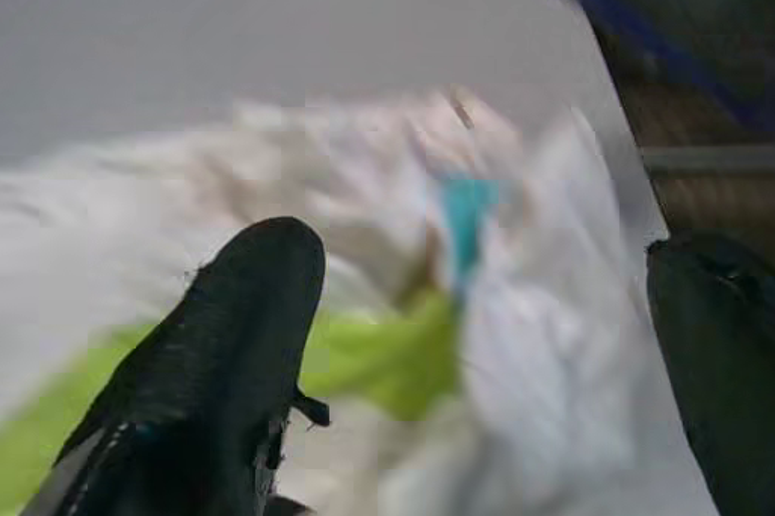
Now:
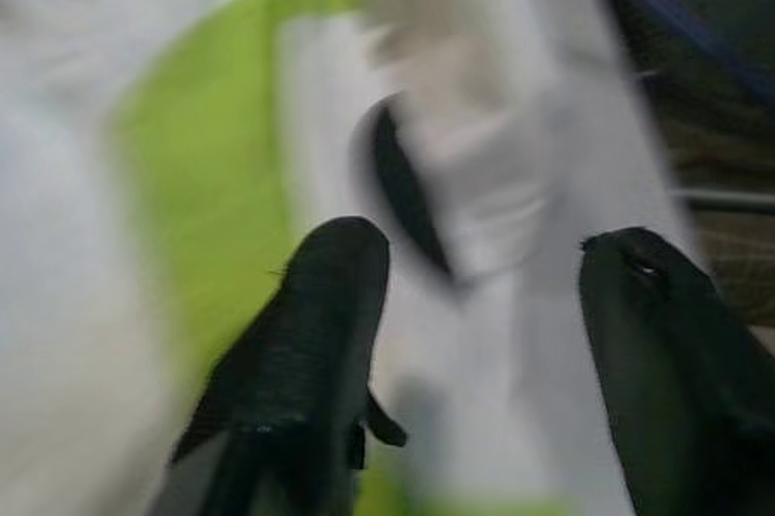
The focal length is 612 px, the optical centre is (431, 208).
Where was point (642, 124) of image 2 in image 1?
[599, 86]
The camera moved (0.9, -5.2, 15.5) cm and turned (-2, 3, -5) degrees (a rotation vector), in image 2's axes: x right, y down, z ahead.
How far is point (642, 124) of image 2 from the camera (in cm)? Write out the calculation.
In image 1: (599, 86)
Lens distortion: small
Without the rotation = (599, 86) rotated by (2, -3, 5) degrees = (577, 79)
Shift in x = 577 - 642 = -65 px
Pixels from centre = 577 - 431 = 146 px
Depth = (focal length × move right - pixels from centre × move ahead) / shift = (612 × 0.9 - 146 × 15.5) / (-65) = (550.8 - 2263) / (-65) = -1712.2 / (-65) = 26.3 cm
